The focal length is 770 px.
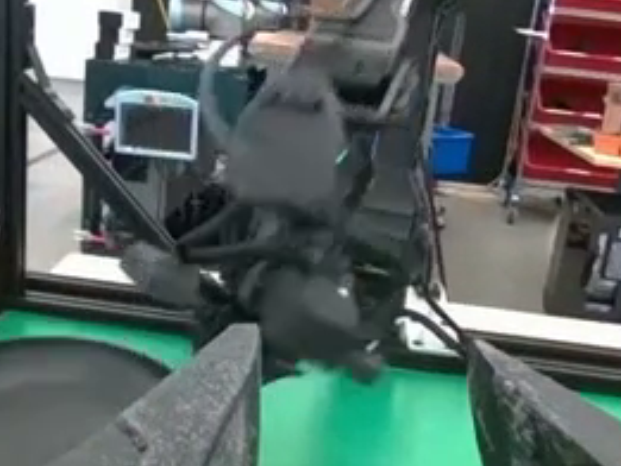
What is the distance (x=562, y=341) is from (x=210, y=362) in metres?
0.716

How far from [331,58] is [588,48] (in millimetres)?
3445

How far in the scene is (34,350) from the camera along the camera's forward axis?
0.545 meters

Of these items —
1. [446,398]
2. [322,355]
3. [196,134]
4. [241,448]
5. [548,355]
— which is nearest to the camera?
[241,448]

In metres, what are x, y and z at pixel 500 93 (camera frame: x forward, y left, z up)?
(3.673, -0.895, 0.657)

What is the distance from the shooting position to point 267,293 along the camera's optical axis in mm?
438

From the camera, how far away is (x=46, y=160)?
381.9cm

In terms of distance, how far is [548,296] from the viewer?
2.961 meters

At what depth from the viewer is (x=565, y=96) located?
3.594m

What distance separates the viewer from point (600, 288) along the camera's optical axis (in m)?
2.710

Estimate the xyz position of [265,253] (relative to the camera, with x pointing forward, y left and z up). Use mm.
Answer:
(433, 26, -11)

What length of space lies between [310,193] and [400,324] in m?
0.340

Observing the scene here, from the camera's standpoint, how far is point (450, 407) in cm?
63.2

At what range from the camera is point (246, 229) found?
434 mm

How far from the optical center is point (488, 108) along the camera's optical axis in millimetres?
3685

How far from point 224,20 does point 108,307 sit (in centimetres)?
196.3

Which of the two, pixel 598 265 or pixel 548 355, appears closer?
pixel 548 355

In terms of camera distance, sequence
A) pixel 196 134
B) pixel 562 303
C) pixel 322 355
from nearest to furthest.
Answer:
pixel 322 355, pixel 196 134, pixel 562 303

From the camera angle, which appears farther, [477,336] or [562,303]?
[562,303]

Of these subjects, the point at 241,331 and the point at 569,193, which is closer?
the point at 241,331

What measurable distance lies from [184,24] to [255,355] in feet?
8.460

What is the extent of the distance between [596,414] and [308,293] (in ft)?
1.163

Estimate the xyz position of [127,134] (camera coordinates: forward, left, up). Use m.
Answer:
(2.467, 0.593, 0.319)
